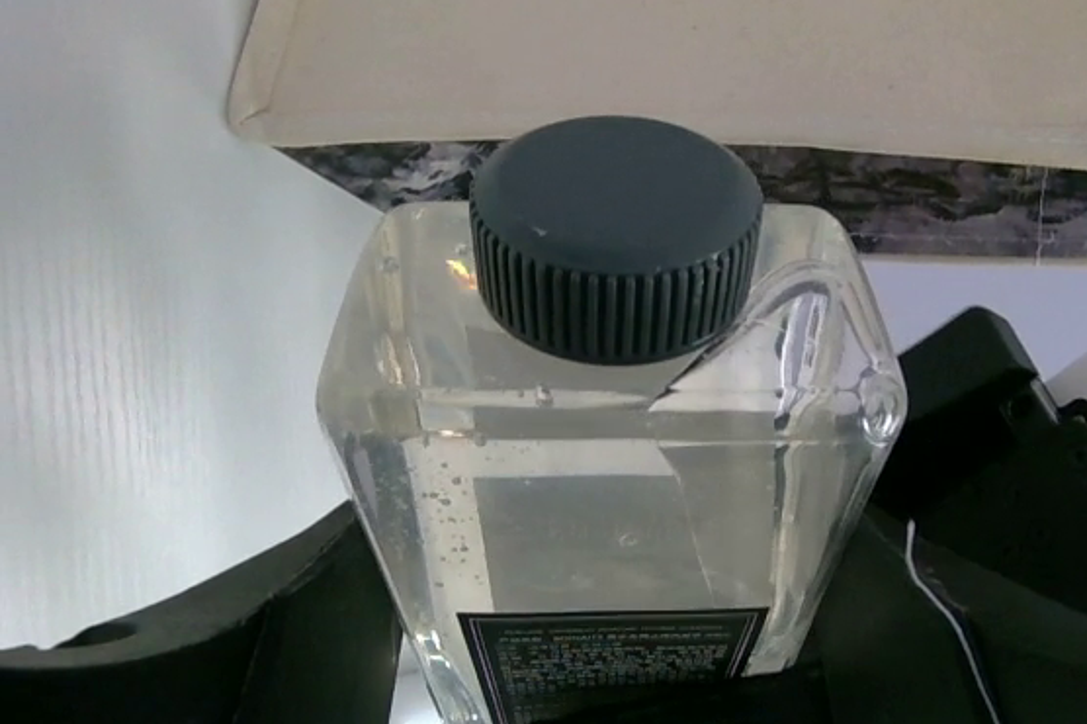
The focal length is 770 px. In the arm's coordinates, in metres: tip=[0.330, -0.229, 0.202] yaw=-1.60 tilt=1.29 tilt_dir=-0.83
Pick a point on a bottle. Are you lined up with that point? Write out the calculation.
Bottle: pixel (610, 388)
Spot straight below the gripper: (11, 417)
Error right in the picture ≈ -0.051 m, after correcting for the viewing angle (in raw pixels, the point is right of the landing spot)
Error up in the picture ≈ 0.027 m
Picture right, in the arm's axes = (cos(yaw), sin(yaw)) = (cos(-1.60), sin(-1.60)) = (-0.029, -1.000)
Picture up, in the arm's axes = (-sin(yaw), cos(yaw)) = (1.000, -0.029)
Move = error right × picture right + error up × picture up = -0.051 × (-0.029, -1.000) + 0.027 × (1.000, -0.029) = (0.028, 0.050) m
Goal = tip + move = (0.330, -0.229) + (0.028, 0.050) = (0.358, -0.179) m
Length of the move = √(0.028² + 0.050²) = 0.057 m
Lined up (within 0.02 m)? 0.057 ≥ 0.02, so no
